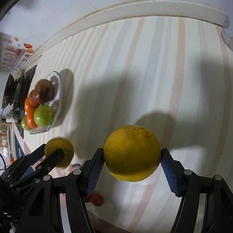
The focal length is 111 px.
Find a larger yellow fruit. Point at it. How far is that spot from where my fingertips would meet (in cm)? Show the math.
Where the fingertips would meet: at (132, 152), depth ≈ 12.9 cm
Larger yellow fruit: at (132, 154), depth ≈ 8.4 cm
Ahead = object depth − fingertip depth = 8.4 − 12.9 = -4.5 cm
Right of the fingertips ≈ -0.1 cm
Down from the fingertips ≈ -1.1 cm
Total distance = √(ahead² + right² + down²) = √((-4.5)² + (-0.1)² + (-1.1)²) = 4.6 cm
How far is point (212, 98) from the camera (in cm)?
12.1
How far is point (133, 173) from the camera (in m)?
0.09
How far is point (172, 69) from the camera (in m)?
0.14
